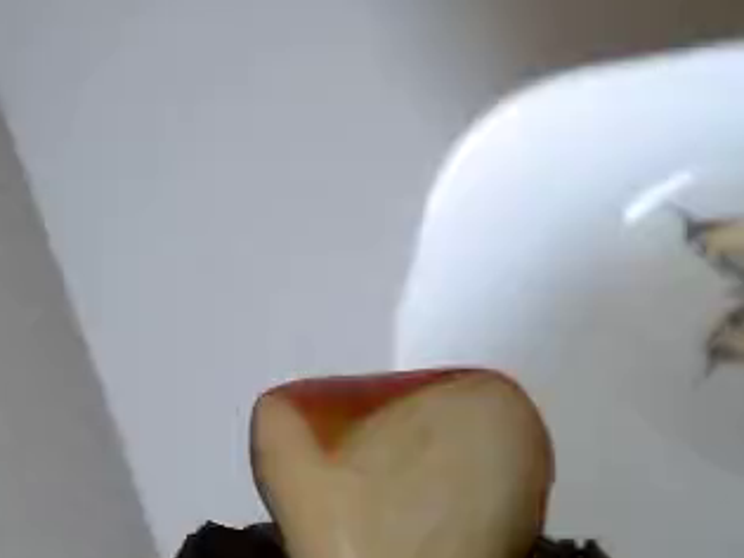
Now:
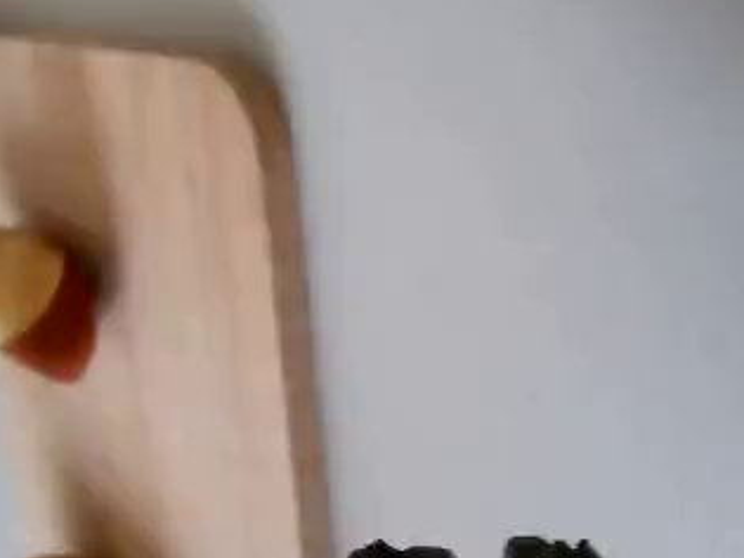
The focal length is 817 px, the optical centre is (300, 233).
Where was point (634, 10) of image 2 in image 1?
out of view
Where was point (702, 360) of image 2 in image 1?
out of view
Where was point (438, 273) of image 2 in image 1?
out of view
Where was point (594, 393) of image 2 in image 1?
out of view
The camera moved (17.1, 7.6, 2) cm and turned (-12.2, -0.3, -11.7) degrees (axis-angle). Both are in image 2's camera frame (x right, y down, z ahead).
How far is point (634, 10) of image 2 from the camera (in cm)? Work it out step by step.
In image 1: out of view, so can't triangulate
Depth ≈ 10.9 cm
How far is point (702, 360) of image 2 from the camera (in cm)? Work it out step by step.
In image 1: out of view, so can't triangulate
Depth ≈ 11.9 cm
